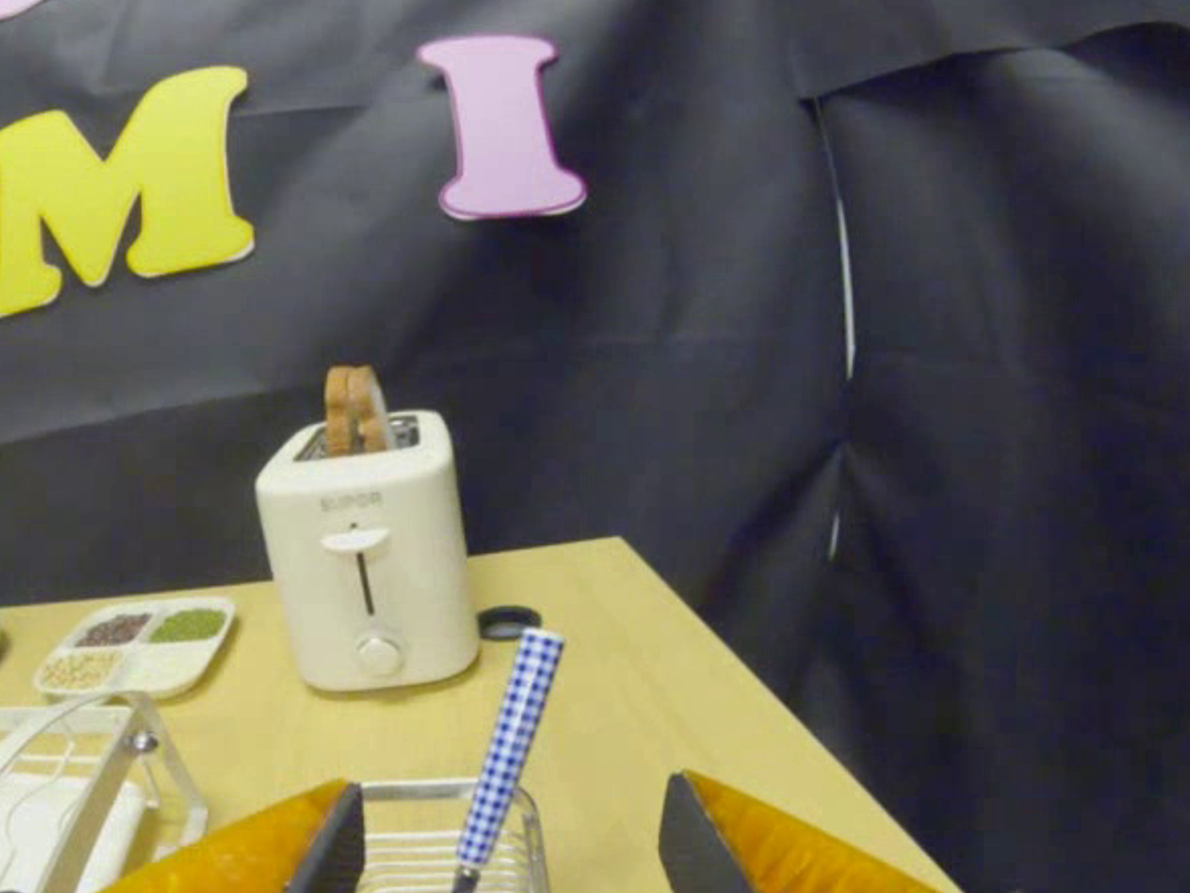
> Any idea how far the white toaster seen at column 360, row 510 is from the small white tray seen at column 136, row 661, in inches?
roughly 9.9in
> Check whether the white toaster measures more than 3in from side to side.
yes
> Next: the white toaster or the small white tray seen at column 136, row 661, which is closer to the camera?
the white toaster
